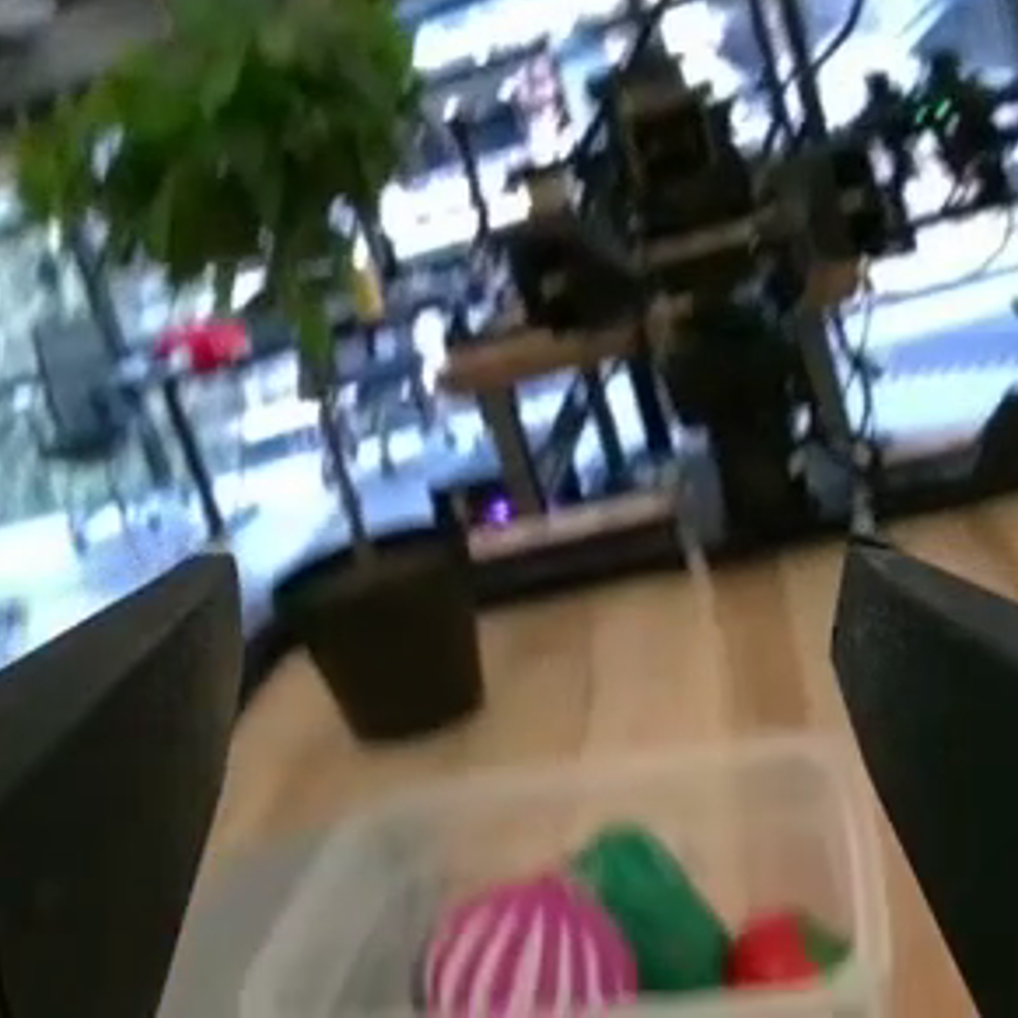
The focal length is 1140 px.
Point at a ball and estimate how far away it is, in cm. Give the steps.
Location: (526, 949)
Opposite edges: (428, 948), (627, 948)
Apparent span = 627 - 428 = 199 px
Physical span ~ 5.3 cm
Distance from the camera = focal length * physical span / apparent span = 1140 * 5.3 / 199 = 30.4 cm
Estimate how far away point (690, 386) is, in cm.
73.7
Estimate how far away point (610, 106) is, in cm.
63.0
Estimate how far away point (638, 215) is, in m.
0.62
